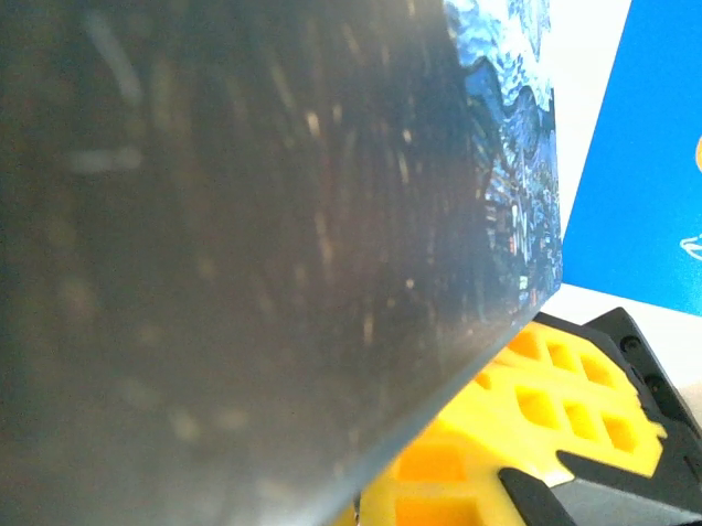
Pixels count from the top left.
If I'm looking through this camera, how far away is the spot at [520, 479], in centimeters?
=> 6.1 cm.
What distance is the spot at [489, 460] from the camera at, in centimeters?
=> 6.6 cm.
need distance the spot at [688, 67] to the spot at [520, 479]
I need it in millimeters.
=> 571 mm.
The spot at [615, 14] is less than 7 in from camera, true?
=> No.
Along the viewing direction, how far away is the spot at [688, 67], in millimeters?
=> 457 mm.
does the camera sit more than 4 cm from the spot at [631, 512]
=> Yes.
